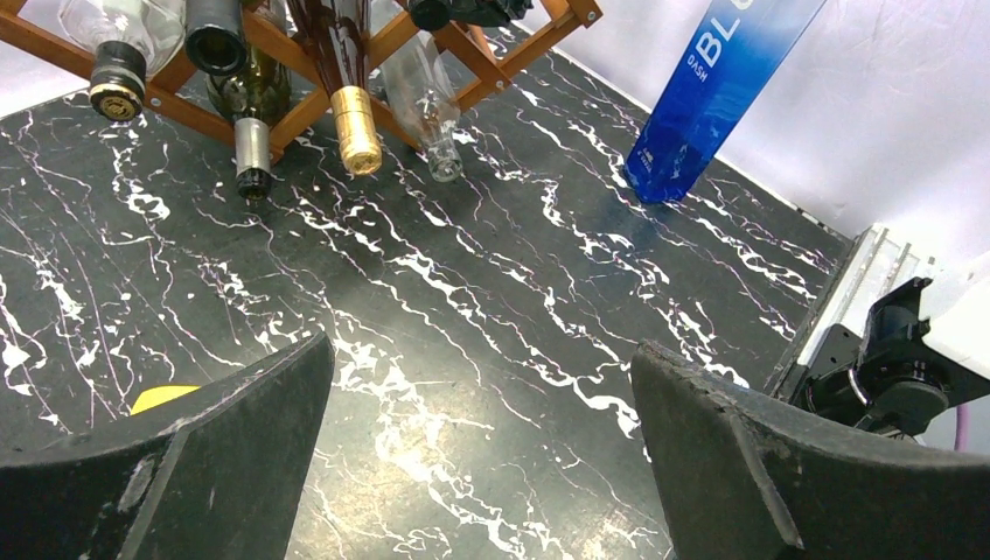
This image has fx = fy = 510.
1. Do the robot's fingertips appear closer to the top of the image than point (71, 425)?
yes
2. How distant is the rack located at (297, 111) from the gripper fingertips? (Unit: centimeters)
41.3 cm
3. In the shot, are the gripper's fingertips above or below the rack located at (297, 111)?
below
